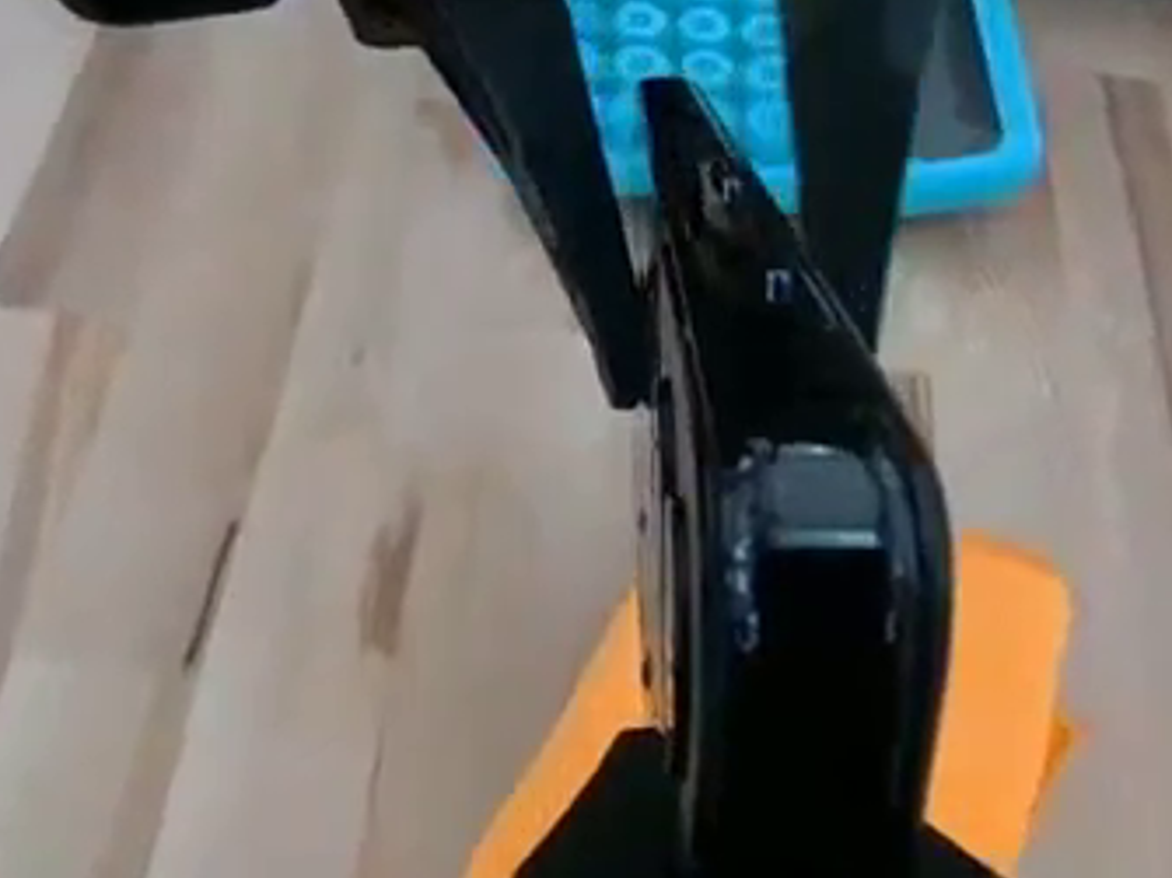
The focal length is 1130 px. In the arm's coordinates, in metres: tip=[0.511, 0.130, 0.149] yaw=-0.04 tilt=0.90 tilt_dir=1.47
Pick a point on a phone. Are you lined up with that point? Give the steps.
Phone: pixel (785, 557)
Spot straight below the gripper: (732, 787)
Offset right in the picture ~ -0.006 m (measured in the arm's xy plane; from this camera angle, the point appears right of the landing spot)
Offset up in the picture ~ -0.009 m (measured in the arm's xy plane; from this camera angle, the point appears above the landing spot)
Picture right, in the arm's axes = (cos(yaw), sin(yaw)) = (cos(-0.04), sin(-0.04)) = (0.999, -0.040)
Picture up, in the arm's axes = (-sin(yaw), cos(yaw)) = (0.040, 0.999)
Move = offset right * picture right + offset up * picture up = -0.006 * (0.999, -0.040) + (-0.009) * (0.040, 0.999) = (-0.006, -0.009) m
Goal = tip + move = (0.511, 0.130) + (-0.006, -0.009) = (0.505, 0.121) m
Length of the move = sqrt((-0.006)**2 + (-0.009)**2) = 0.011 m
Lined up (within 0.02 m)? 0.011 < 0.02, so yes
